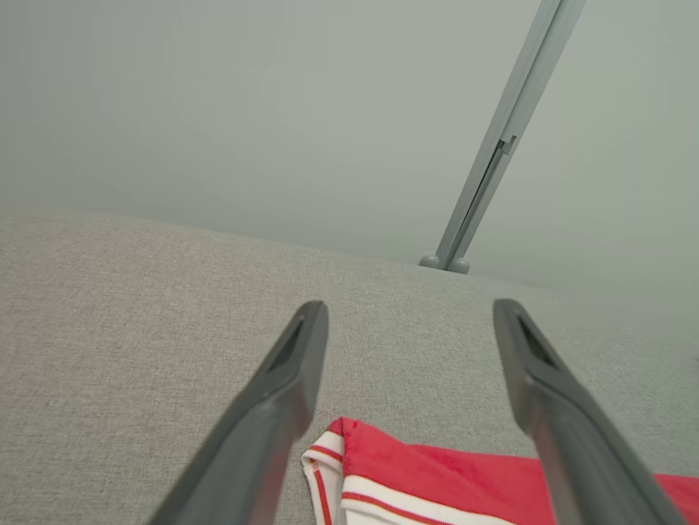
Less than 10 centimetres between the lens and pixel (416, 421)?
nope
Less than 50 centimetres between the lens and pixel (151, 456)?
yep
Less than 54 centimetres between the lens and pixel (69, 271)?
yep
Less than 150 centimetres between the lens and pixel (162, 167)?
yep
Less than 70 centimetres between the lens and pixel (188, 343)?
yep
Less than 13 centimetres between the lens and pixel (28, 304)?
nope
